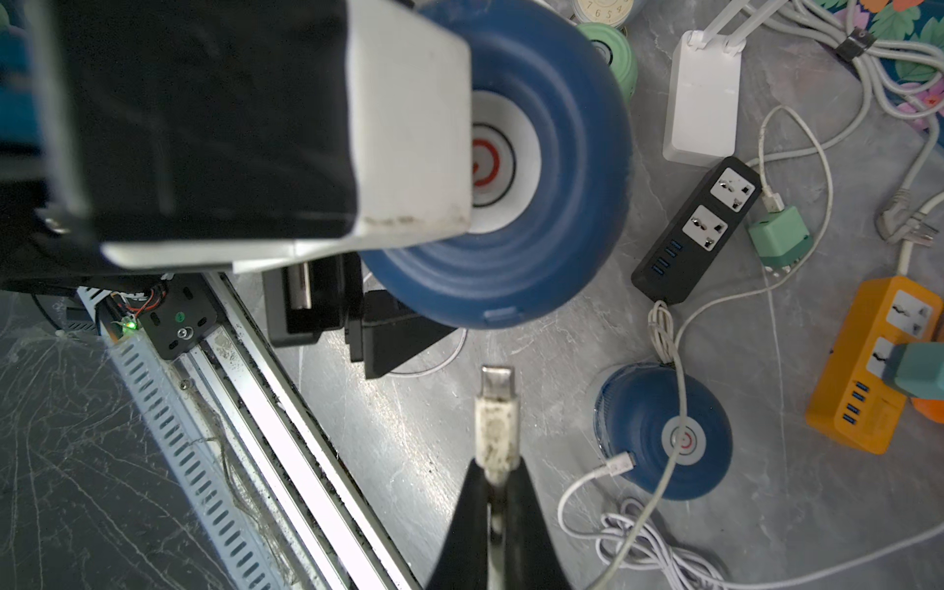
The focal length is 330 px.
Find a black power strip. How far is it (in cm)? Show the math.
Location: (694, 229)
Edges: (650, 298), (747, 166)
Apparent size = √((747 − 650)² + (298 − 166)²) = 164 px
True size ≈ 16.3 cm
Distance = focal length × true size / apparent size = 330 × 16.3 / 164 = 32.8 cm
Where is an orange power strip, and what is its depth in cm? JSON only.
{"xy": [869, 368], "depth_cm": 30.7}
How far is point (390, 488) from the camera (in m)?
0.331
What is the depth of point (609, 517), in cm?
31.9
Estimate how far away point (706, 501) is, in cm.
31.9
